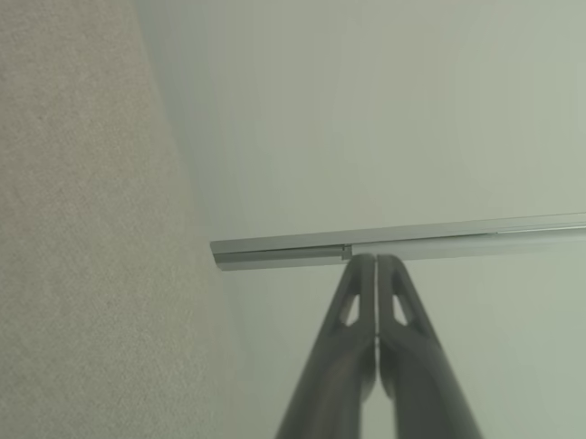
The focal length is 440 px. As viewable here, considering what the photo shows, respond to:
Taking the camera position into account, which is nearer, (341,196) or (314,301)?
(341,196)

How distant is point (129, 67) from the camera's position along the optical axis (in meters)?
0.341

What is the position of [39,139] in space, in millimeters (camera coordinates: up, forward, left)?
(38, 238, 120)

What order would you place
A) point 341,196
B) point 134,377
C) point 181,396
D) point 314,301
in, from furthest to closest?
1. point 314,301
2. point 341,196
3. point 181,396
4. point 134,377

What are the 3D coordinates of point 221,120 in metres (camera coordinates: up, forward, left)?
(0.140, 0.666, 0.098)

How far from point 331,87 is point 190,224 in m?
0.325

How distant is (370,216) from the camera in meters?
0.727

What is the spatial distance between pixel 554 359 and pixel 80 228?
0.900 m

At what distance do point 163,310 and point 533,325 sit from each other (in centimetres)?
73.0

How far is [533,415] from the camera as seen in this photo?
89.8 cm

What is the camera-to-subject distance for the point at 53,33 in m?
0.263

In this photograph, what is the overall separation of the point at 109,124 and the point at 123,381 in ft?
0.512

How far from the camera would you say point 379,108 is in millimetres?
634

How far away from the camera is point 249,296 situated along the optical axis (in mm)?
823

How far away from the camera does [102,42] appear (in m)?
0.311

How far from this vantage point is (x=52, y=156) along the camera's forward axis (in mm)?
246

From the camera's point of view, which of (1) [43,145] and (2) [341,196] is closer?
(1) [43,145]

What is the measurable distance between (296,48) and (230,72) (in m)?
0.096

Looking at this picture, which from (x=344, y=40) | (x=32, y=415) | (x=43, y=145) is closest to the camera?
(x=32, y=415)

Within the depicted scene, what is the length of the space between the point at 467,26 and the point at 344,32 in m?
0.165

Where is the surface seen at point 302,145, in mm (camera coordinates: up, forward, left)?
(110, 674, -15)

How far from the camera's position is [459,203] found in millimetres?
698

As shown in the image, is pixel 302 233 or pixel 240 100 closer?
pixel 240 100
